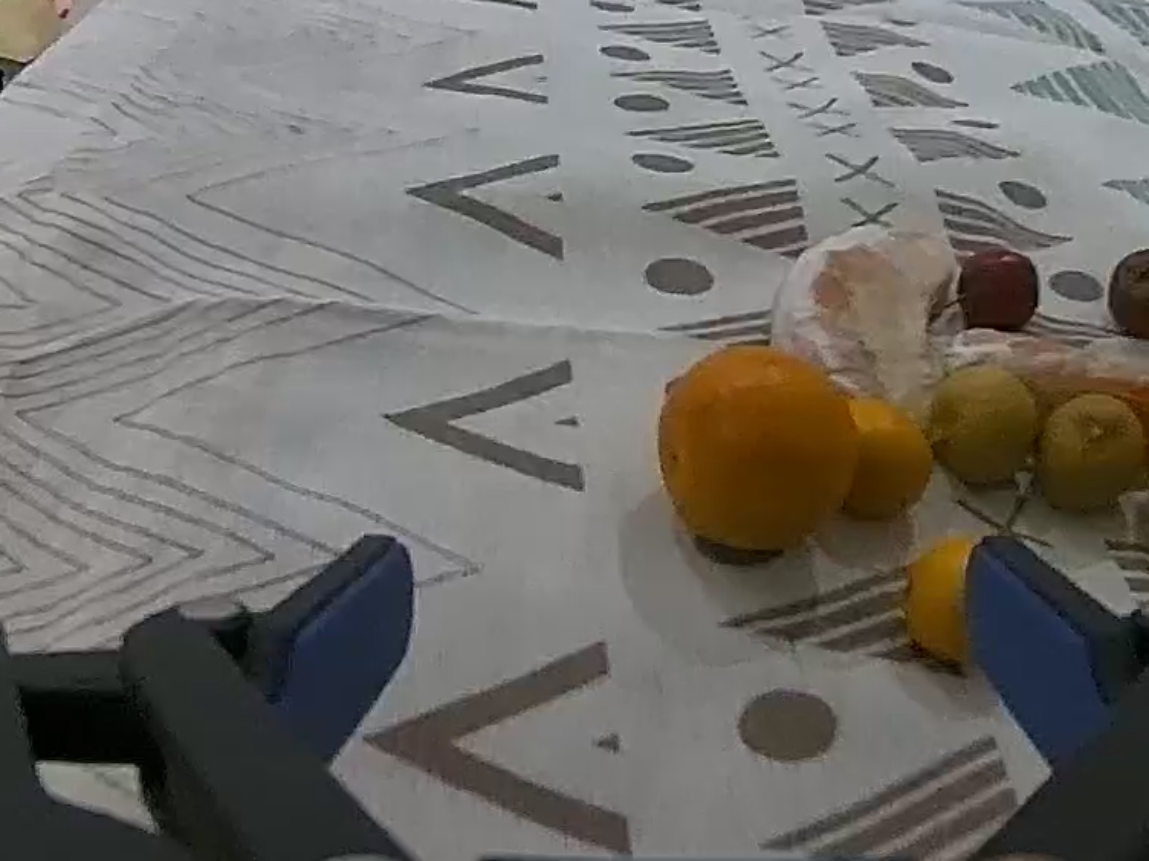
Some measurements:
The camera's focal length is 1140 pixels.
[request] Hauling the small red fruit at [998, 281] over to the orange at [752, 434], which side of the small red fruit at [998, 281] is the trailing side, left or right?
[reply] Right.
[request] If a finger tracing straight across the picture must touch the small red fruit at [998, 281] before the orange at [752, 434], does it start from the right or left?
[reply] Right.
